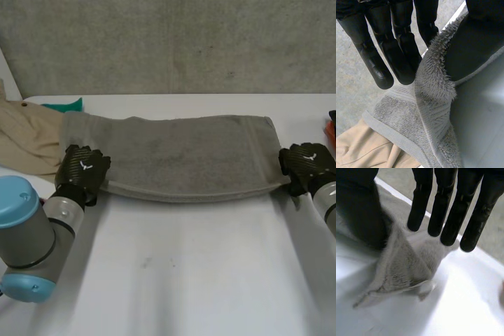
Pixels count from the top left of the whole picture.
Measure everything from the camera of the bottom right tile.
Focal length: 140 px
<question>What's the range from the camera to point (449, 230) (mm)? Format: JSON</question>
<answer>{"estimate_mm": 130}</answer>
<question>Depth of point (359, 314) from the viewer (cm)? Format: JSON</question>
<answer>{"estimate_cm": 11.7}</answer>
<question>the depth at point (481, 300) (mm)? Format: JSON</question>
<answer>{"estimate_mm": 232}</answer>
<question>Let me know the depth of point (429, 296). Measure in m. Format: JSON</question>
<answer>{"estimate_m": 0.177}</answer>
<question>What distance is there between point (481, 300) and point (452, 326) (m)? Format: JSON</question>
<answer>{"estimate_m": 0.103}</answer>
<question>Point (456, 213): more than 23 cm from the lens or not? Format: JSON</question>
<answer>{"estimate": false}</answer>
